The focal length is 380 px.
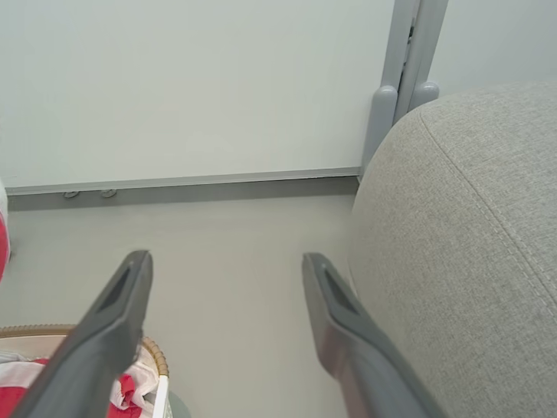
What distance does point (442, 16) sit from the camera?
0.62m

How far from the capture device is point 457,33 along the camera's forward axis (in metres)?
0.64

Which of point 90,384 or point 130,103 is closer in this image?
point 90,384

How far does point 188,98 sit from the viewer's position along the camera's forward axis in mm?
647

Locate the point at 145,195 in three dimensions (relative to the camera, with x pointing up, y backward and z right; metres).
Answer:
(0.033, -0.831, -0.304)

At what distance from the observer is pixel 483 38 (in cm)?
64.5

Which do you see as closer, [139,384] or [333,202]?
[139,384]

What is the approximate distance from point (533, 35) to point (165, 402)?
73.5 cm

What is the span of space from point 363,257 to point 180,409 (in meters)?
0.31

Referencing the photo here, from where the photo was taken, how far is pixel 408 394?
2.65 inches

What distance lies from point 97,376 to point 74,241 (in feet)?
2.46

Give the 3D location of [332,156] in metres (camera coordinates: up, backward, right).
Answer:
(0.100, -0.751, 0.101)

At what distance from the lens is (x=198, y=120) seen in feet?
2.21

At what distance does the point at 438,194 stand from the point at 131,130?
21.30 inches

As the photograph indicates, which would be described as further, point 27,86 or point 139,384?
point 27,86

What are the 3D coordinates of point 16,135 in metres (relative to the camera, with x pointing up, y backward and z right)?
(0.143, -0.649, -0.496)

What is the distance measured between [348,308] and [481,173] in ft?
0.88

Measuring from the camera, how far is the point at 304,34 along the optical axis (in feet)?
1.99

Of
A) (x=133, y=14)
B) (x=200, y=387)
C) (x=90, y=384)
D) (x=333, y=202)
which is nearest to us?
(x=90, y=384)

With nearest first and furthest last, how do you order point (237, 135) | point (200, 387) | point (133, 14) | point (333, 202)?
1. point (200, 387)
2. point (133, 14)
3. point (237, 135)
4. point (333, 202)

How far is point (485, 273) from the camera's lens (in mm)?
266

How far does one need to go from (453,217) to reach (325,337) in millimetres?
252

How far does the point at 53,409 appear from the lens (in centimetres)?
5.6
